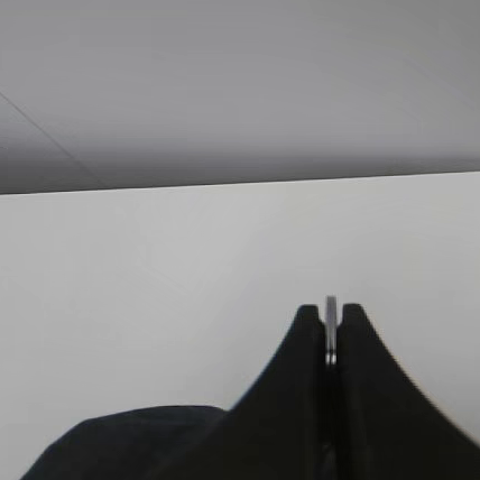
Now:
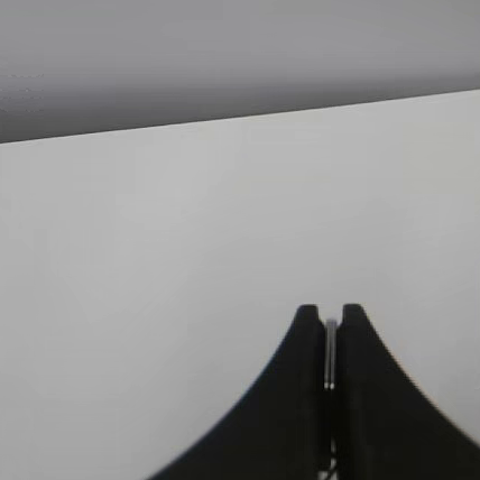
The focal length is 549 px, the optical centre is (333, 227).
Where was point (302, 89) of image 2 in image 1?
[338, 161]
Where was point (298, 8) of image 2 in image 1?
[344, 98]
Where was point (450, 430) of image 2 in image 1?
on the gripper
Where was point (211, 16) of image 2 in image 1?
[269, 99]
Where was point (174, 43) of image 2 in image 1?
[233, 118]
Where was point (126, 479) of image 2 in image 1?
out of view
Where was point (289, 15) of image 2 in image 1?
[336, 102]
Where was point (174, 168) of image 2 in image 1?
[223, 223]
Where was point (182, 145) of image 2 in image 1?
[230, 203]
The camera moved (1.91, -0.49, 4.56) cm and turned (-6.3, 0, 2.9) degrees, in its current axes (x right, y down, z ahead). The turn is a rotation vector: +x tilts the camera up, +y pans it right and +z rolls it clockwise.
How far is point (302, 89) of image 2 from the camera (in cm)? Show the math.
Same point in image 1: (338, 161)
Lens distortion: small
Corrected for the turn = (338, 161) rotated by (6.3, 0, -2.9) degrees = (333, 99)
Parallax in x = 333 - 302 = 31 px
Pixels from centre = 333 - 333 = 0 px
Depth = (focal length × move right - pixels from centre × move ahead) / parallax = (549 × 1.91 - 0 × 4.56) / 31 = (1048.59 - 0) / 31 = 1048.59 / 31 = 33.8 cm
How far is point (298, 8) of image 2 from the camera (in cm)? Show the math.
Same point in image 1: (344, 98)
Lens distortion: small
Corrected for the turn = (344, 98) rotated by (6.3, 0, -2.9) degrees = (336, 32)
Parallax in x = 336 - 298 = 38 px
Pixels from centre = 336 - 333 = 3 px
Depth = (focal length × move right - pixels from centre × move ahead) / parallax = (549 × 1.91 - 3 × 4.56) / 38 = (1048.59 - 13.68) / 38 = 1034.91 / 38 = 27.2 cm
